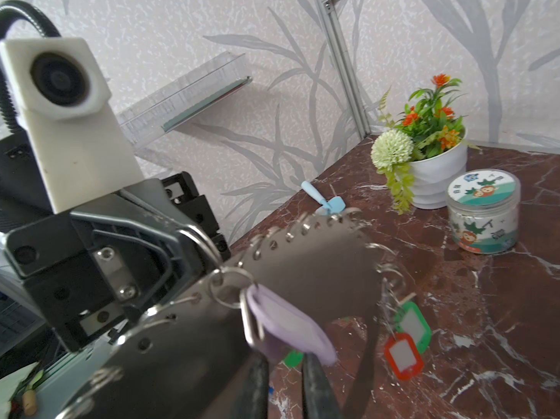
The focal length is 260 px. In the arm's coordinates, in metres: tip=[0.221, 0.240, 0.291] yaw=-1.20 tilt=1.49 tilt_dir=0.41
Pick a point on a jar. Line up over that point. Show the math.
Jar: at (482, 198)
Where the gripper would land: (278, 364)
Offset right in the image: about 0.214 m
Offset up in the image: about 0.252 m
Image right, in the arm's axes = (cos(yaw), sin(yaw)) = (cos(-1.20), sin(-1.20)) = (0.362, -0.932)
Image up, in the arm's axes = (-sin(yaw), cos(yaw)) = (0.932, 0.362)
Move = offset right * image right + offset up * image up = 0.214 * (0.362, -0.932) + 0.252 * (0.932, 0.362) = (0.312, -0.108) m
Goal = tip + move = (0.221, 0.240) + (0.312, -0.108) = (0.533, 0.132) m
Length of the move = sqrt(0.312^2 + (-0.108)^2) = 0.330 m
Lined up before the move (within 0.02 m)? 0.330 >= 0.02, so no
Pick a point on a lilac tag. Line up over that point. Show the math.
Lilac tag: at (282, 318)
Where the gripper would land: (278, 364)
Offset right in the image: about 0.008 m
Offset up in the image: about 0.005 m
Image right, in the arm's axes = (cos(yaw), sin(yaw)) = (cos(-1.20), sin(-1.20)) = (0.362, -0.932)
Image up, in the arm's axes = (-sin(yaw), cos(yaw)) = (0.932, 0.362)
Move = offset right * image right + offset up * image up = 0.008 * (0.362, -0.932) + 0.005 * (0.932, 0.362) = (0.008, -0.006) m
Goal = tip + move = (0.221, 0.240) + (0.008, -0.006) = (0.229, 0.234) m
Length of the move = sqrt(0.008^2 + (-0.006)^2) = 0.010 m
Lined up before the move (within 0.02 m)? 0.010 < 0.02, so yes
